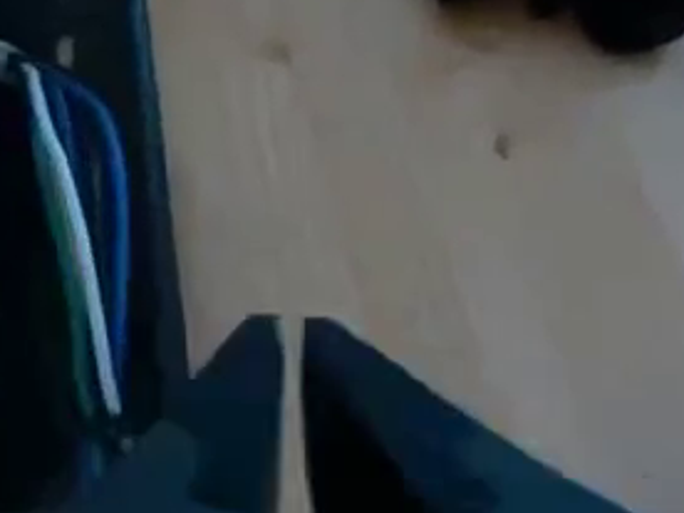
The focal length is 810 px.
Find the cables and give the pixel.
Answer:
[70, 224]

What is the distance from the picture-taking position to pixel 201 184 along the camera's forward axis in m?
0.219

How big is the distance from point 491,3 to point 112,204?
5.87 inches

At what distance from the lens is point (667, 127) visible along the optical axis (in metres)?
0.250

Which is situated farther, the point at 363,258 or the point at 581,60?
the point at 581,60

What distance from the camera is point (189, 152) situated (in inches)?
8.76

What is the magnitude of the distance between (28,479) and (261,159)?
0.109 meters

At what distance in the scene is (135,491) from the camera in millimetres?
61

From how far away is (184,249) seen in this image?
0.691 feet

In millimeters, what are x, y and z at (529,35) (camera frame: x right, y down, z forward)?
(56, -68, 257)

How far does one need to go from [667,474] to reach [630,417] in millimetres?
15

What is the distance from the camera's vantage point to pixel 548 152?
241mm

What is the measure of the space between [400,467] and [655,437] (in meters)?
0.160

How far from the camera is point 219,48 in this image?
23.9cm

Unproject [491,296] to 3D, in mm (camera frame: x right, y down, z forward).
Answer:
(38, 10, 219)

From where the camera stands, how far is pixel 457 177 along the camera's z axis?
23.2cm

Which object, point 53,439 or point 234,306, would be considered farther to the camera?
point 234,306

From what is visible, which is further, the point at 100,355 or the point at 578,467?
the point at 578,467
